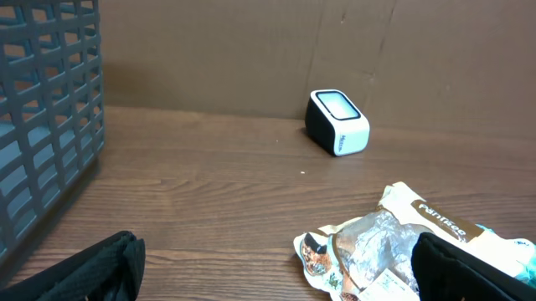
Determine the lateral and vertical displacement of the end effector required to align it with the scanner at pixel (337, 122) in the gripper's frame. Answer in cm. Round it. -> The gripper should go 12 cm right and 10 cm down.
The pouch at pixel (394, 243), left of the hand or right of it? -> It's right for the pouch at pixel (394, 243).
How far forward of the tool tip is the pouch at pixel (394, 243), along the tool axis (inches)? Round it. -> About 5 in, forward only.
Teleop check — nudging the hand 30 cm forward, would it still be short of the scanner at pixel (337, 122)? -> yep
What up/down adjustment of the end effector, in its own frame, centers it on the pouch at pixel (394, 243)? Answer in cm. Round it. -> The gripper's vertical error to the pouch at pixel (394, 243), expressed in its own frame, is 14 cm down.
